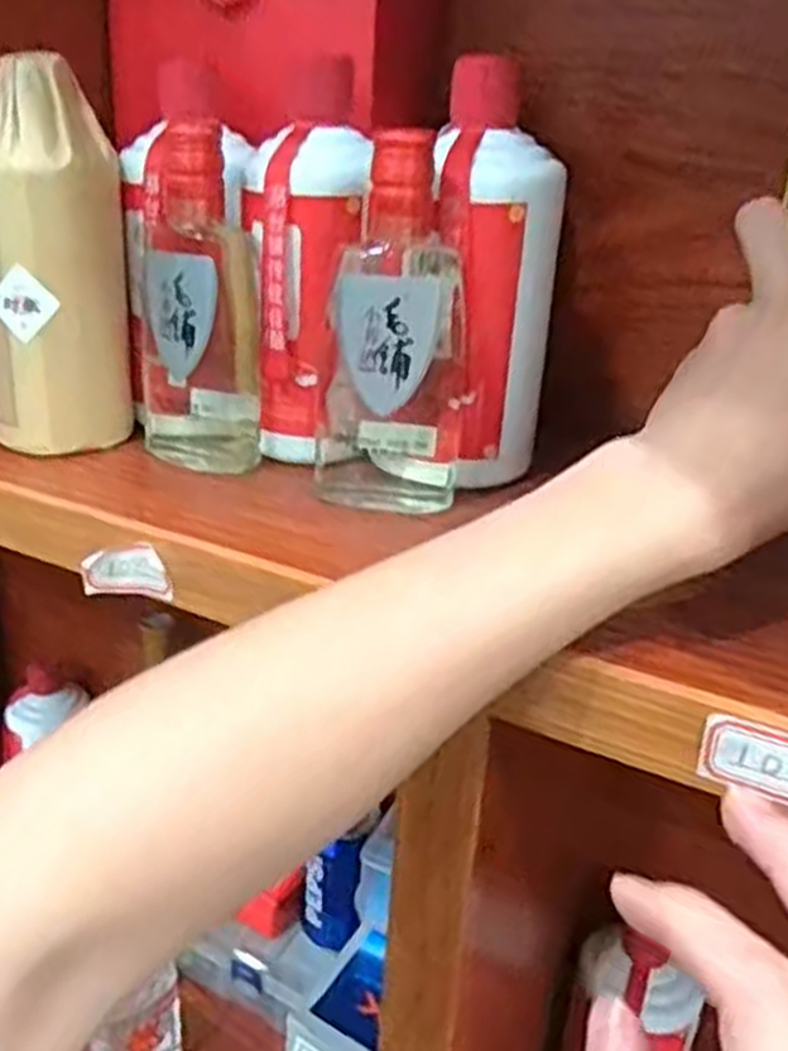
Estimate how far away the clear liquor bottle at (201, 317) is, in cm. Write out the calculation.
Edges: (191, 120), (203, 474)
Physical size ≈ 17.2 cm
Size in pixels = √((203 - 191)² + (474 - 120)²) = 354 px
Focal length ≈ 970 px
Depth = focal length · physical size / size in pixels = 970 · 17.2 / 354 = 47.1 cm
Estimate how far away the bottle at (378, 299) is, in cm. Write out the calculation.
Edges: (415, 128), (381, 512)
Physical size ≈ 17.0 cm
Size in pixels = √((415 - 381)² + (512 - 128)²) = 386 px
Depth = focal length · physical size / size in pixels = 970 · 17.0 / 386 = 42.7 cm
